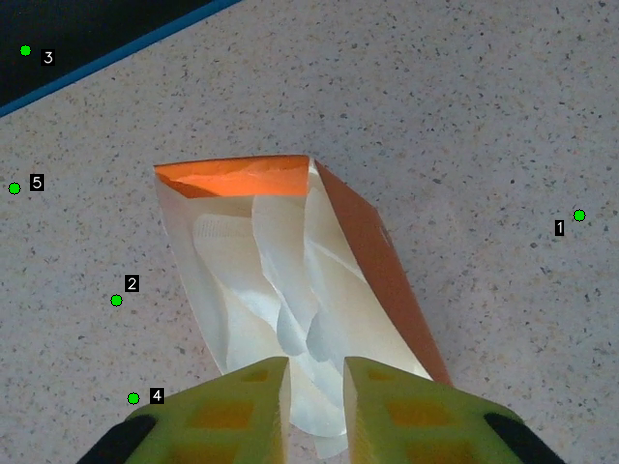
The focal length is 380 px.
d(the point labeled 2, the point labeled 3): 7.8 inches.
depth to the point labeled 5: 10.8 inches.
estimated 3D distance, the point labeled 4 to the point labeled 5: 7.0 inches.
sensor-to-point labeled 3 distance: 10.8 inches.
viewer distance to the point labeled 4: 9.2 inches.
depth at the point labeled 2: 9.8 inches.
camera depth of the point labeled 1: 8.6 inches.
